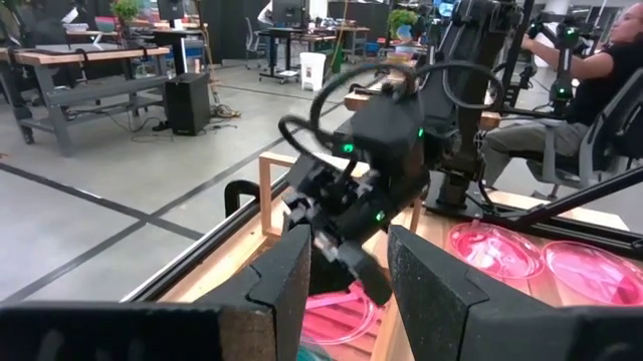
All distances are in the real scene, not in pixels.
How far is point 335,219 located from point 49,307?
0.930ft

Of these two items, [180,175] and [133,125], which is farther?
[133,125]

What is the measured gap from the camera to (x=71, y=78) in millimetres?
2982

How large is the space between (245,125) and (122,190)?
1.736 meters

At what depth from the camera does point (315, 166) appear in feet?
0.996

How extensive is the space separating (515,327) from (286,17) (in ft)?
20.058

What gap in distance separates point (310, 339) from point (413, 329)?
1.229 feet

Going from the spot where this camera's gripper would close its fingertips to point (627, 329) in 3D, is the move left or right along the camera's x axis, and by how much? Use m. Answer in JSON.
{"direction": "right", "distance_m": 0.023}

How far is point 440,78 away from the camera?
393 millimetres

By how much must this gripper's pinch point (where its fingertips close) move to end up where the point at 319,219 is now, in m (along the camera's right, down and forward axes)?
(-0.014, 0.016, 0.212)

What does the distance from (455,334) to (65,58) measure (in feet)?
11.435

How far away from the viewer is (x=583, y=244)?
61.9cm

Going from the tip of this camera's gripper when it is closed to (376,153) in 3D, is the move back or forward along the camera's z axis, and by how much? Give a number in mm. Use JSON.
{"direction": "forward", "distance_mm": 176}

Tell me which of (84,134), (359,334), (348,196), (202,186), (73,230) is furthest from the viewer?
(84,134)

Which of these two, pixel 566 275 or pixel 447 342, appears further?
pixel 566 275

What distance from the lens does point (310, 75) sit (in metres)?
5.561

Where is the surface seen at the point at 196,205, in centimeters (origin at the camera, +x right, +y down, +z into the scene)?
(-89.1, 15.2, 227.6)

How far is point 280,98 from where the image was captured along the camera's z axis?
202.06 inches

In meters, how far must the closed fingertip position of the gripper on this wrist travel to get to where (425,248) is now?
0.030

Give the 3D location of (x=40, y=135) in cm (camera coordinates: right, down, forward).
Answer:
(-286.8, -48.2, 326.3)

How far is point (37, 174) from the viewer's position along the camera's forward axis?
2.569 meters

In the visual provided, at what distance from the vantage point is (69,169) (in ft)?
8.741

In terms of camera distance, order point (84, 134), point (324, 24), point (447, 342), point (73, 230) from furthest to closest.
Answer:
point (324, 24), point (84, 134), point (73, 230), point (447, 342)

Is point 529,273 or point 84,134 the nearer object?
point 529,273

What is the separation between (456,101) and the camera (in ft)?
1.224

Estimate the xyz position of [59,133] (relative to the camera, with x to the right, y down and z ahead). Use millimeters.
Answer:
(-2316, -435, 2826)

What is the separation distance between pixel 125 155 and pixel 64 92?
69.8 centimetres
